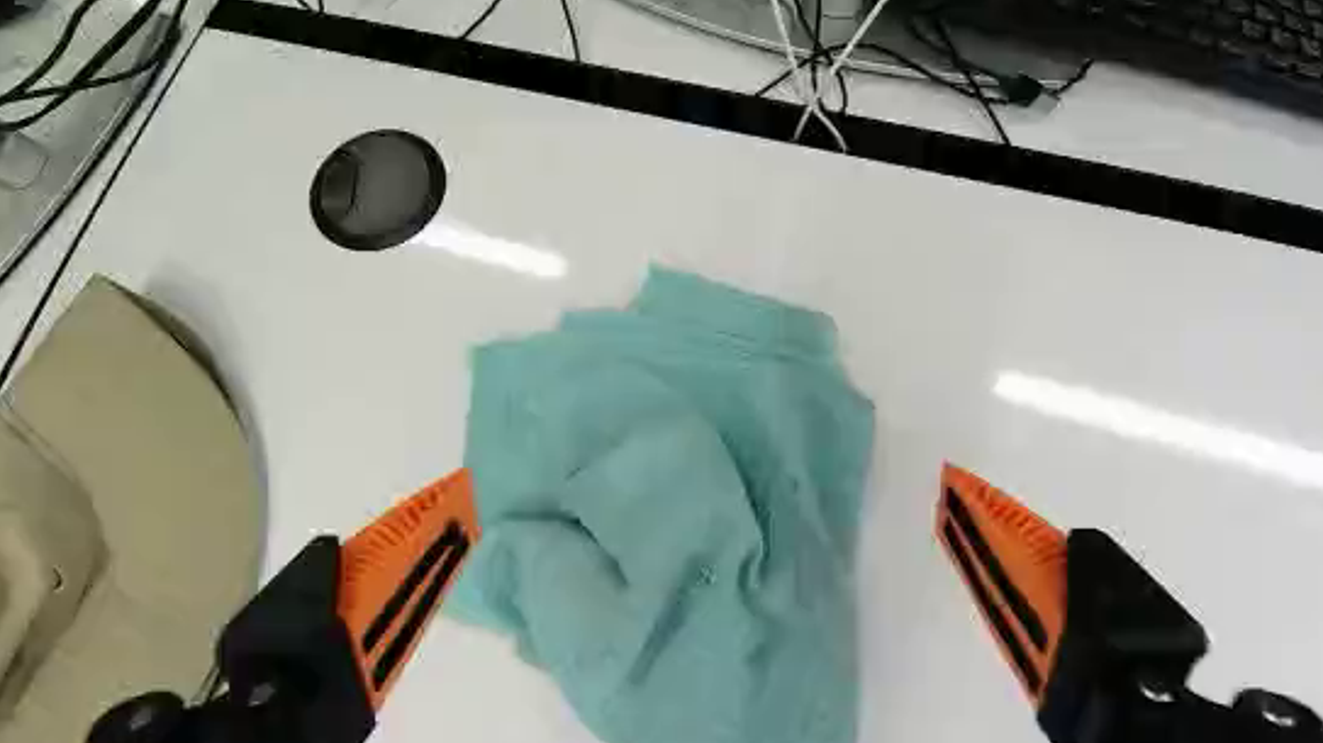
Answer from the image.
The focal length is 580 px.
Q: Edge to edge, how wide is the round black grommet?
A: 0.089 m
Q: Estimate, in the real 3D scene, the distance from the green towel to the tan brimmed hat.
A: 0.299 m
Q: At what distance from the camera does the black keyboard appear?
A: 0.359 m
